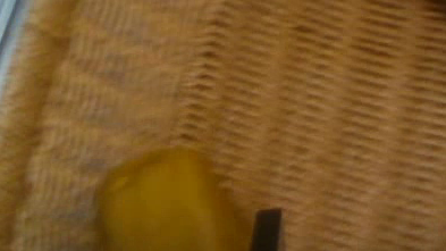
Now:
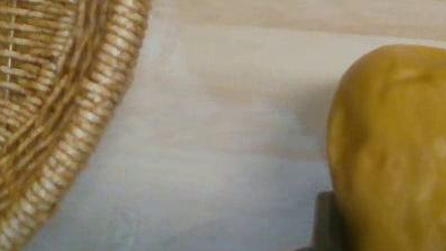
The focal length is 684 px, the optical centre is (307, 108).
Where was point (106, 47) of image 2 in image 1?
out of view
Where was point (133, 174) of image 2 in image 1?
out of view
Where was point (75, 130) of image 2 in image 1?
out of view
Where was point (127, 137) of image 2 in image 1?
out of view
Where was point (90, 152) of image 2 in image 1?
out of view
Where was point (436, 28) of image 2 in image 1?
out of view
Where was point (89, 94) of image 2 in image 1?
out of view
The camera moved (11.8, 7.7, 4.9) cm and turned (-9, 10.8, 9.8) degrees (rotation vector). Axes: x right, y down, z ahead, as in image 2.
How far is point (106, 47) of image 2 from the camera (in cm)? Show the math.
In image 1: out of view, so can't triangulate
Depth by eye ≈ 23.9 cm
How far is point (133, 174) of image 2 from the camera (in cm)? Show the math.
In image 1: out of view, so can't triangulate
Depth by eye ≈ 25.4 cm
